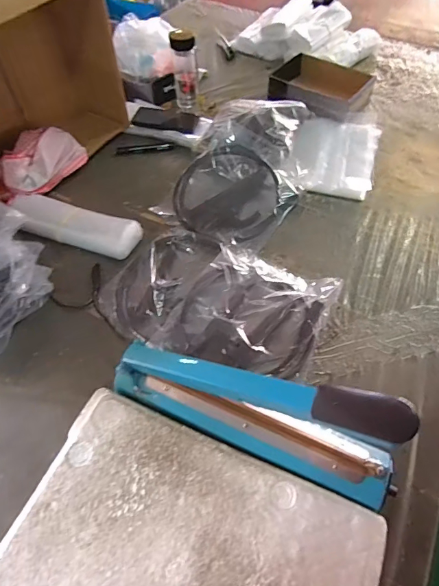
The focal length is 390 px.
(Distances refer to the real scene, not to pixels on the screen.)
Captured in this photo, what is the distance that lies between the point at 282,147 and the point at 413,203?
0.313 metres

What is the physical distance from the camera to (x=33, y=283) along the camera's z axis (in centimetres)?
66.3

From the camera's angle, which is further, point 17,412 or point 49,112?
point 49,112

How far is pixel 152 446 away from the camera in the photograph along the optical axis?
50.8 cm

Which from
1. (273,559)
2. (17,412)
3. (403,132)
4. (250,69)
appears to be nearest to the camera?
(273,559)

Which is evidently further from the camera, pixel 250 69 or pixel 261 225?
pixel 250 69

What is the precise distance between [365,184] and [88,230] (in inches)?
23.93

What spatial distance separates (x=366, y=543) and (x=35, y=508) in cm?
39.1

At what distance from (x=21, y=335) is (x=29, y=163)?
0.374 metres

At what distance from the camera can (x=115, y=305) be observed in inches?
27.11

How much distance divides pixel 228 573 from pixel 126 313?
408 millimetres

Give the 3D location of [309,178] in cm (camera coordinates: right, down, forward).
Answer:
(20.3, -25.9, 88.2)

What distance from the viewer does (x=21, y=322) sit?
0.683 m

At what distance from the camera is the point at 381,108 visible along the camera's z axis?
1.061 metres

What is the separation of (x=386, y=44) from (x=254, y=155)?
2.569ft

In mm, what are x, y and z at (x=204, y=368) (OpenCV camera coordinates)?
(-19, 92, 470)

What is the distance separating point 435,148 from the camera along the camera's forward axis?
96.7cm

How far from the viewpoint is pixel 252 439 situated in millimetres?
503

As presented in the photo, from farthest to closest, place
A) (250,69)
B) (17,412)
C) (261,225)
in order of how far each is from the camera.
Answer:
(250,69) → (261,225) → (17,412)

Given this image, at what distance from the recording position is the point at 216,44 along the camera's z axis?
4.116 ft

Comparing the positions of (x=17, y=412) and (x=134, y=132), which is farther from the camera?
(x=134, y=132)

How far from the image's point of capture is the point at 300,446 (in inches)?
19.37

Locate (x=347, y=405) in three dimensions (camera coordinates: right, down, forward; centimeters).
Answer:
(12.4, 10.9, 37.7)
